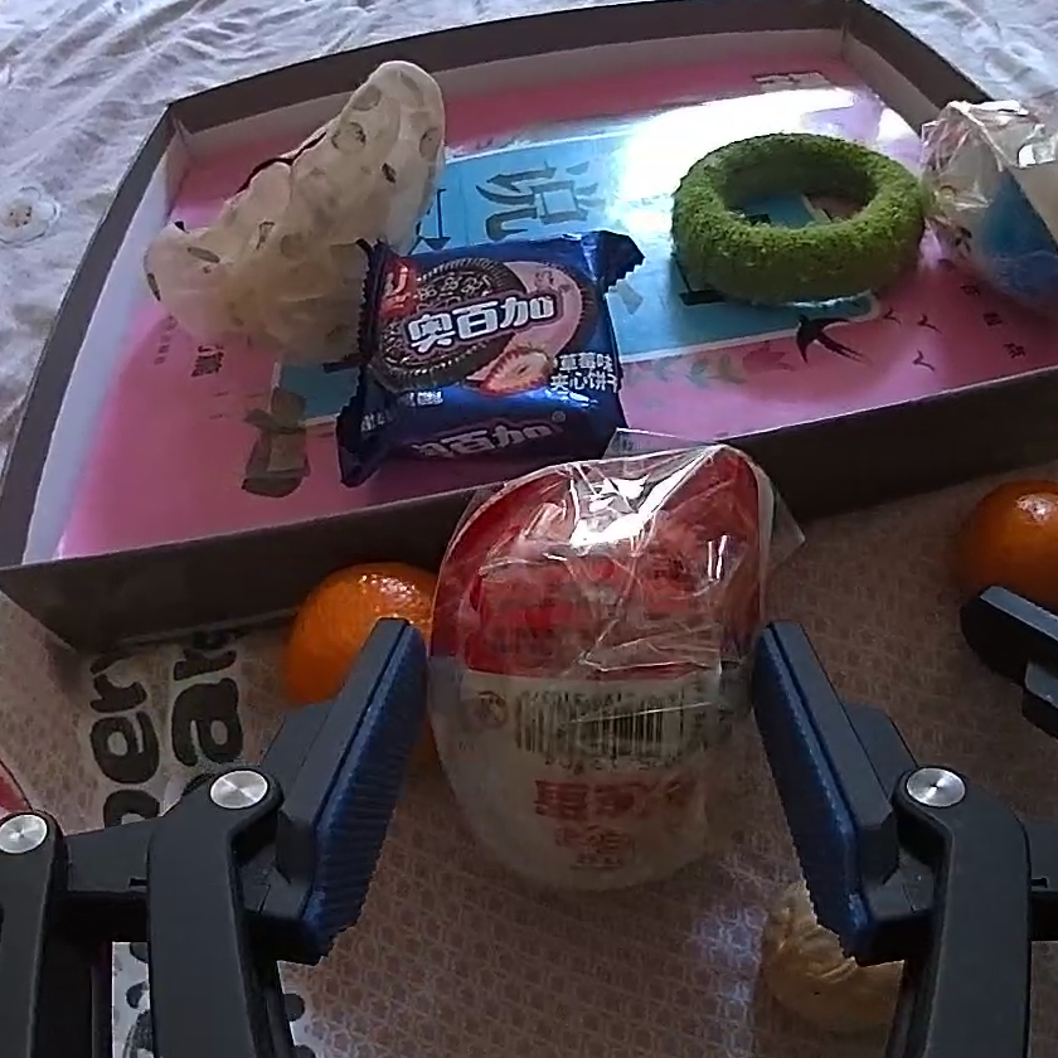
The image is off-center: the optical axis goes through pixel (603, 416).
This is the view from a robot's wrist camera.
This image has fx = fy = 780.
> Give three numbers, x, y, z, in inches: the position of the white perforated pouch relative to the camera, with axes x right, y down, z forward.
(-2.9, -2.3, 7.1)
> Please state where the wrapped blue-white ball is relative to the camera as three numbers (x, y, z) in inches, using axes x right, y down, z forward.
(4.2, -2.3, 6.6)
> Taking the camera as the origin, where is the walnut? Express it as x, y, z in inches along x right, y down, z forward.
(1.4, 3.4, 4.1)
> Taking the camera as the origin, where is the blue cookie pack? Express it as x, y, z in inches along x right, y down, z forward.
(-0.9, -0.8, 6.8)
